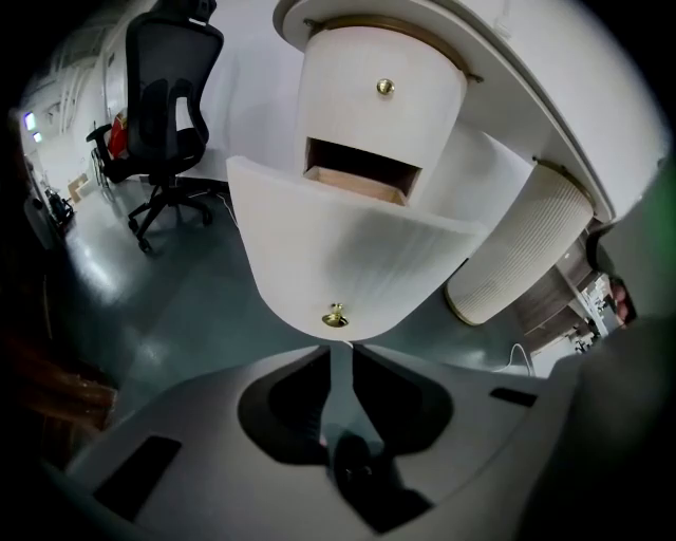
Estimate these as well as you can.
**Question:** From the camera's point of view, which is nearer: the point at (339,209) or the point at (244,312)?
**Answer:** The point at (339,209).

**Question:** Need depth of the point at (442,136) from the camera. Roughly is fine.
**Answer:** 228 millimeters.

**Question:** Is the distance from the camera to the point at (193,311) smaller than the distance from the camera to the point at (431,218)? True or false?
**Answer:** False.

